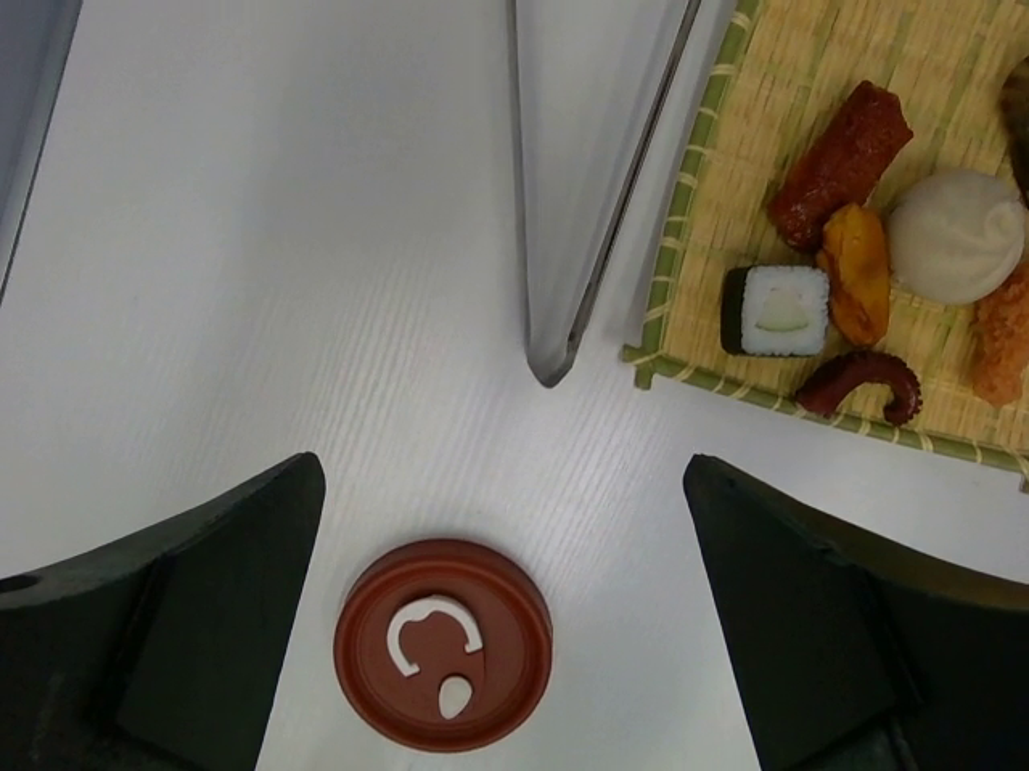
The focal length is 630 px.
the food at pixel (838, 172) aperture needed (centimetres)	3.3
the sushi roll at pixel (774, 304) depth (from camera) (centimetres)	27.7
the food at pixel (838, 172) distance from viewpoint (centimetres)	27.4
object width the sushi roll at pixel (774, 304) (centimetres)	4.5
